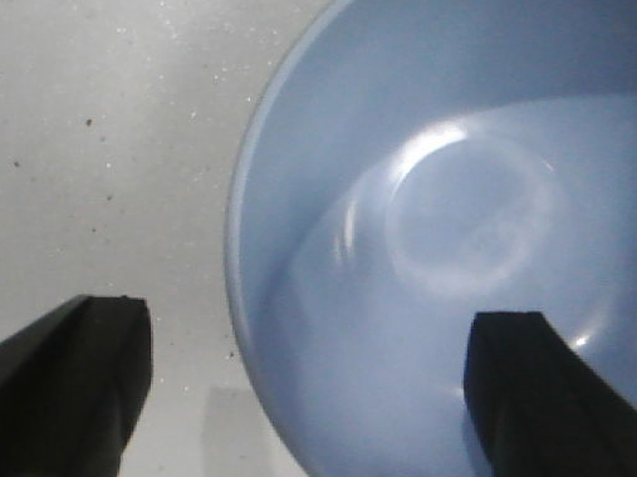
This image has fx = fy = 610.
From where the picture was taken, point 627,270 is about 0.177 metres away.
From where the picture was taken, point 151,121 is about 0.184 metres away.
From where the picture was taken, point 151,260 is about 0.186 metres away.
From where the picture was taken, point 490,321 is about 0.107 metres away.
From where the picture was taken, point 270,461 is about 0.190 metres away.
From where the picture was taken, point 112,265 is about 0.186 metres away.
